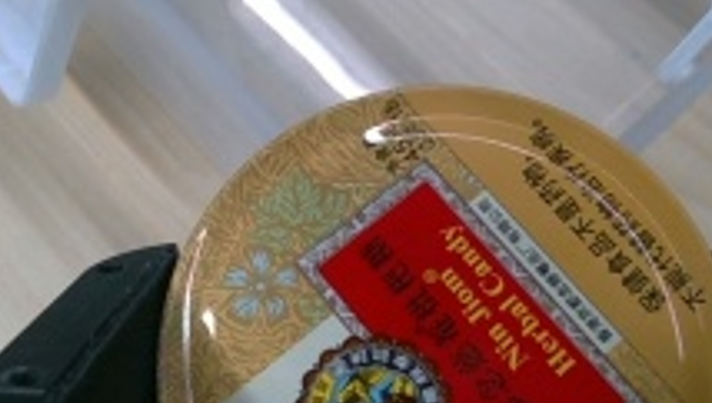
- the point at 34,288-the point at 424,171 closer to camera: The point at 424,171
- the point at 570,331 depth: 8.0 cm
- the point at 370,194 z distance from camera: 8.3 cm
